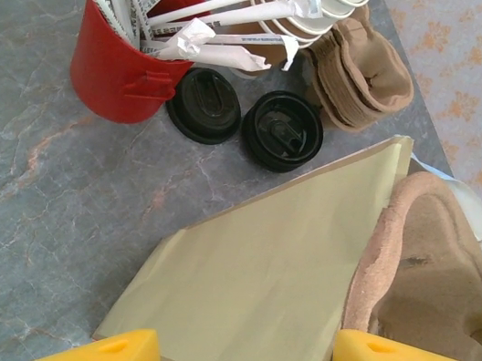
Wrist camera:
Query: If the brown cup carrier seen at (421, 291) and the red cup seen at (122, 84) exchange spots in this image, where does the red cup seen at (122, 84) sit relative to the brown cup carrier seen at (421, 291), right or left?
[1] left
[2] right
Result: [2]
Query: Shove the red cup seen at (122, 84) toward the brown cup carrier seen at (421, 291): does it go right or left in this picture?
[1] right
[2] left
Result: [1]
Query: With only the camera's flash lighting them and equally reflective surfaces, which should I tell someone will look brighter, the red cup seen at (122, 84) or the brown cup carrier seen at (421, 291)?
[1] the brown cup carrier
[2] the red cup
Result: [1]
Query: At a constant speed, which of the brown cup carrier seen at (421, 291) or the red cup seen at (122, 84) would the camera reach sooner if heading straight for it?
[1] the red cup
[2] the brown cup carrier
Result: [2]
